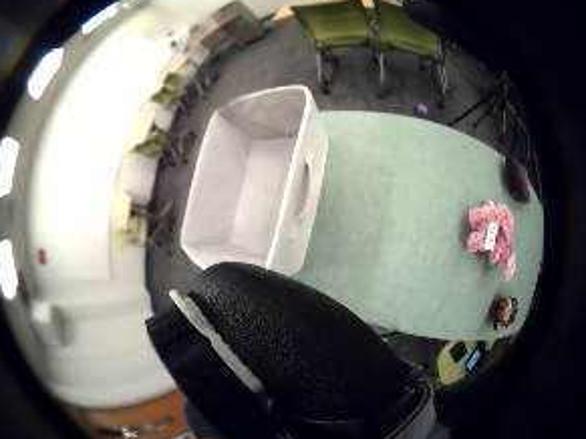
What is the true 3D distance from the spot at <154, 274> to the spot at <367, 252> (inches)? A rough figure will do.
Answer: around 112 inches
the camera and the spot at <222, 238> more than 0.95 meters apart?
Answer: no
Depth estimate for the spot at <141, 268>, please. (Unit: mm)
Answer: around 1849 millimeters
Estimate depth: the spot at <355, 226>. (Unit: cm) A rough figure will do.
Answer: around 33 centimeters
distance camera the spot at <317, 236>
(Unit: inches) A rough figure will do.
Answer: around 14 inches
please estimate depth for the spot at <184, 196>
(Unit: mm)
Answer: around 1535 millimeters
